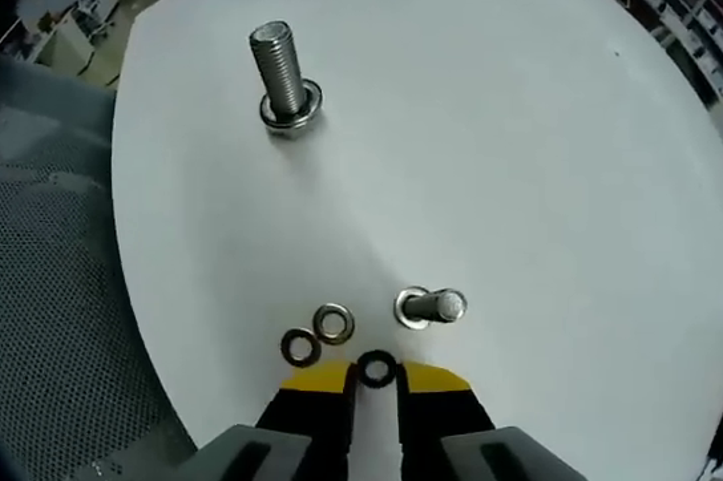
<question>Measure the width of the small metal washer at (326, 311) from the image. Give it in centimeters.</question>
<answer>2.0 centimeters</answer>
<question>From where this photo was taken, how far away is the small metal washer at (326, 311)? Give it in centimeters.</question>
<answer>13.0 centimeters</answer>
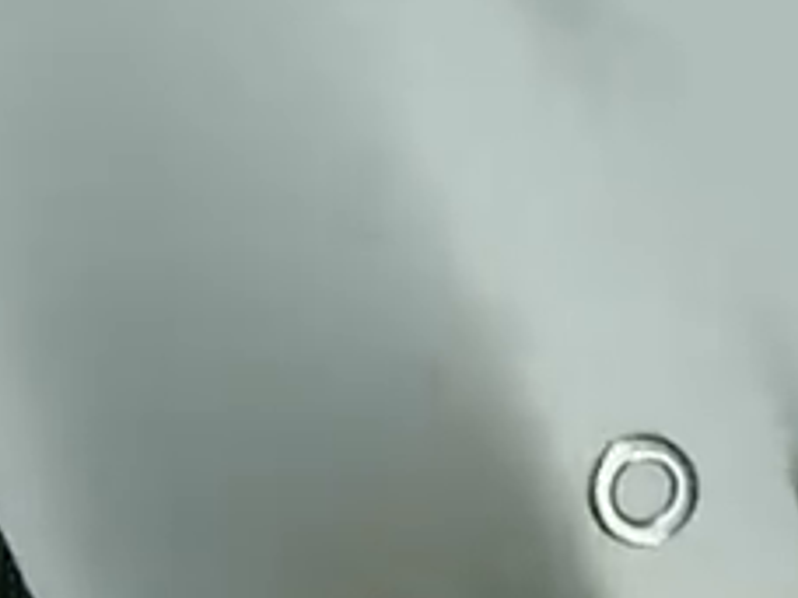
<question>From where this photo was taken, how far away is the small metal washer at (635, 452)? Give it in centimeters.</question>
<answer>12.7 centimeters</answer>
